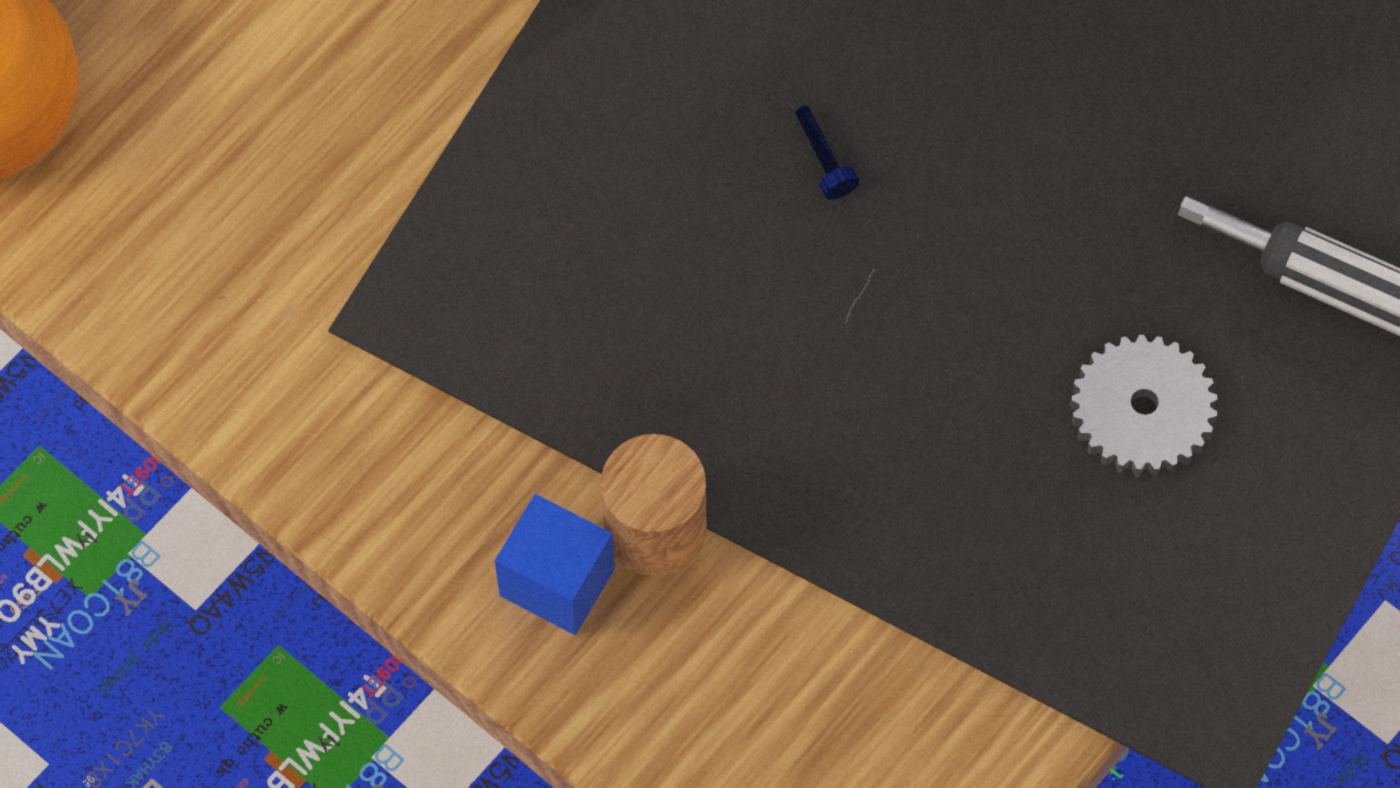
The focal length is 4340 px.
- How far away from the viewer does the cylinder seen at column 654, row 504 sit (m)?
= 1.53
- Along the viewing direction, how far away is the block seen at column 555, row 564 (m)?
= 1.54
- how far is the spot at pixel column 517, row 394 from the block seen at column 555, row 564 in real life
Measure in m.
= 0.09
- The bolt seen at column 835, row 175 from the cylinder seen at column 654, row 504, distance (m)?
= 0.16
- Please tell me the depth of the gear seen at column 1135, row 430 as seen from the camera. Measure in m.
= 1.58
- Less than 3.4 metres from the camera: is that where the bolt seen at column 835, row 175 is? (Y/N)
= Y
